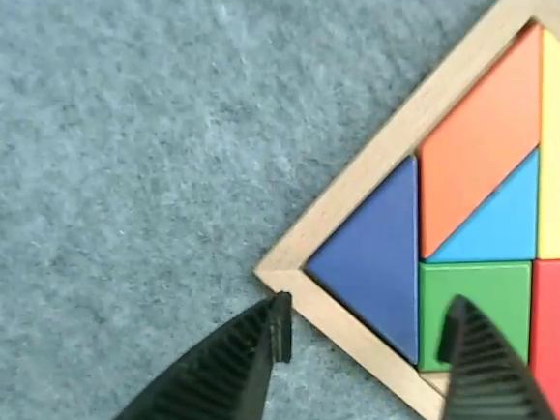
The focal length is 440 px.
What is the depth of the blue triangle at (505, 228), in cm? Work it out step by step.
Actual size ≈ 2.3 cm
Opposite edges: (481, 204), (535, 257)
Apparent size = √((535 − 481)² + (257 − 204)²) = 76 px
Distance = focal length × actual size / apparent size = 440 × 2.3 / 76 = 13.3 cm
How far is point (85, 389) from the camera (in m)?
0.148
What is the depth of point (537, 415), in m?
0.081
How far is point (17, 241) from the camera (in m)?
0.140
